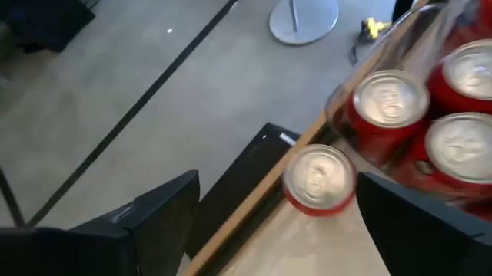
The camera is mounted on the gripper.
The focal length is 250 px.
[request] Width across the red soda can near (319, 178), please. Report lengths in cm. Roughly is fine. Write "not visible" for anything that's not in the picture.
[reply] 6
